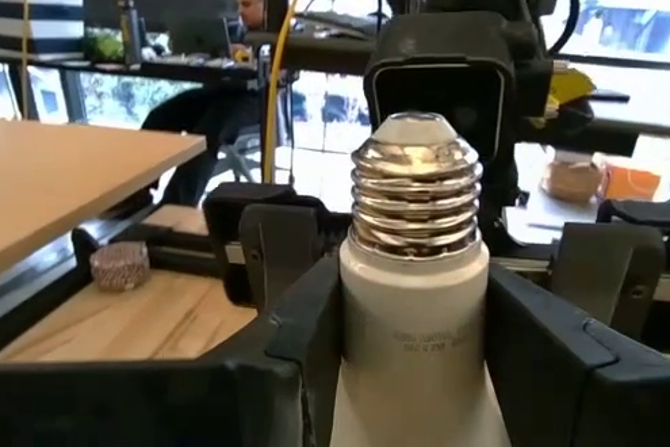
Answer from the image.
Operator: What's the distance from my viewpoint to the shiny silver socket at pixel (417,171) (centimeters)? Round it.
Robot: 8 centimeters
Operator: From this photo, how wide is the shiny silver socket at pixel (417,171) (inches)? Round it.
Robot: 1 inch
